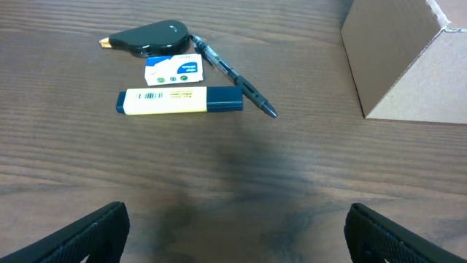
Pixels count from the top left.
Which side edge, left or right, could the black tape dispenser reach with the shorter sideways trip? -> left
To push the black tape dispenser off the farther of the photo's left and right edges, which side of it do I poke, left or right? -> left
